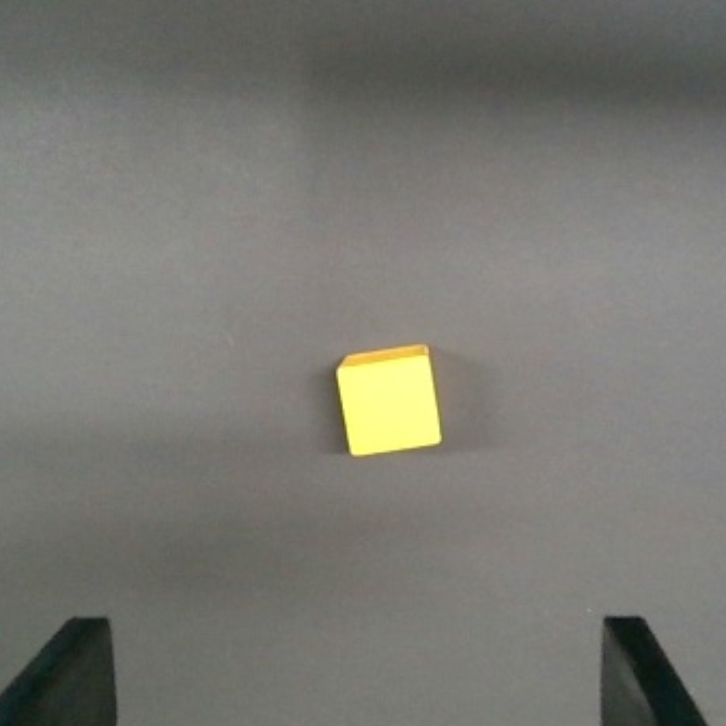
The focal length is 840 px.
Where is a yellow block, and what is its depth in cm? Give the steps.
Position in the image: (386, 382)
Edges: (381, 352), (396, 450)
Size in pixels = sqrt((396 - 381)^2 + (450 - 352)^2) = 99 px
True size: about 5.4 cm
Distance = focal length * true size / size in pixels = 840 * 5.4 / 99 = 45.8 cm
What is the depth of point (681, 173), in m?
0.481
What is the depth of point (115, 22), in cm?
47.8
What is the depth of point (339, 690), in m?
0.527
